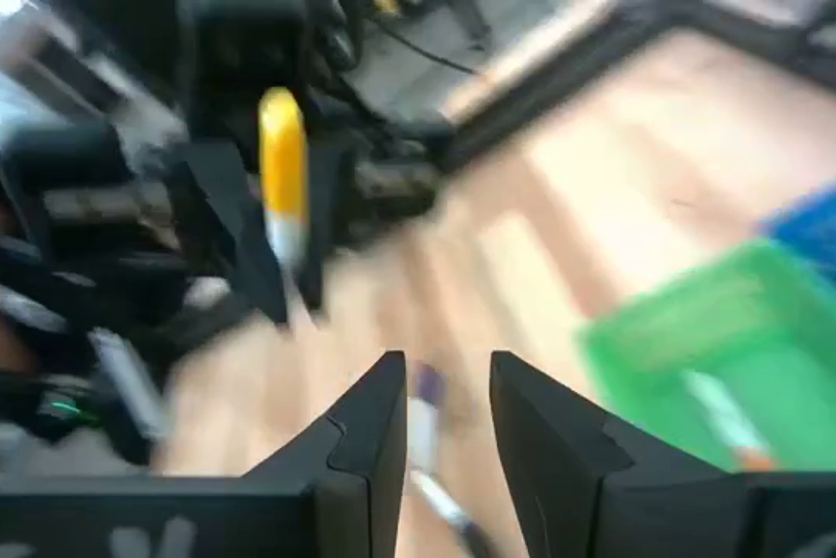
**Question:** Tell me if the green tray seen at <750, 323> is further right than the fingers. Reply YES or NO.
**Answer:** YES

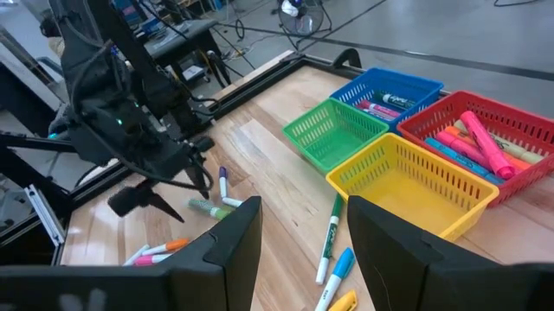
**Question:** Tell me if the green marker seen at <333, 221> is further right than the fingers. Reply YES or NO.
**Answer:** YES

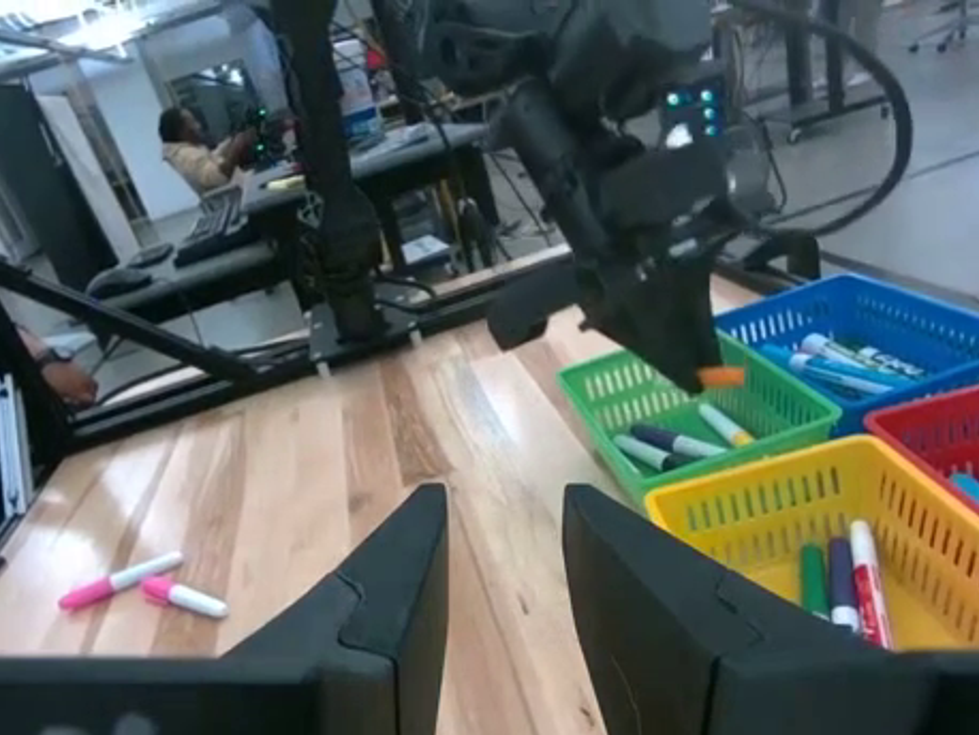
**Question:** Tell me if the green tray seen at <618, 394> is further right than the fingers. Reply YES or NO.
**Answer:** YES

